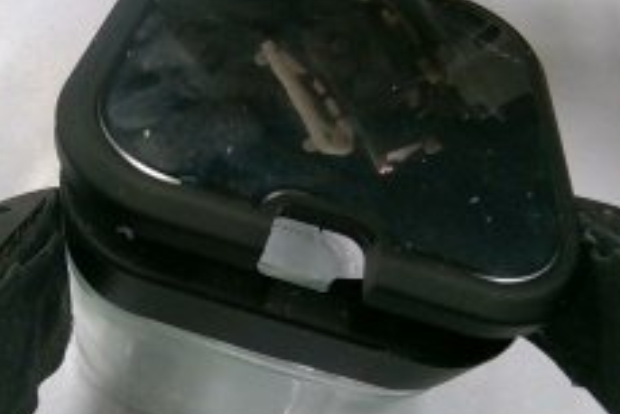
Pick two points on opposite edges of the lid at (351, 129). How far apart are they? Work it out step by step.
Real span ~ 7.0 cm
Edges: (90, 50), (569, 196)
Span in the image = sqrt((569 - 90)**2 + (196 - 50)**2) = 501 px
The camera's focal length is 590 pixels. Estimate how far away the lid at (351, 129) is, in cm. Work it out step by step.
Distance = focal length * real span / span in the image = 590 * 7.0 / 501 = 8.2 cm
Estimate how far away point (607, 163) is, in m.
0.231
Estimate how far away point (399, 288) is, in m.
0.072
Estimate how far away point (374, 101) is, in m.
0.086
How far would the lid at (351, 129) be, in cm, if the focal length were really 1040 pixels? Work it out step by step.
Distance = focal length * real span / span in the image = 1040 * 7.0 / 501 = 14.5 cm
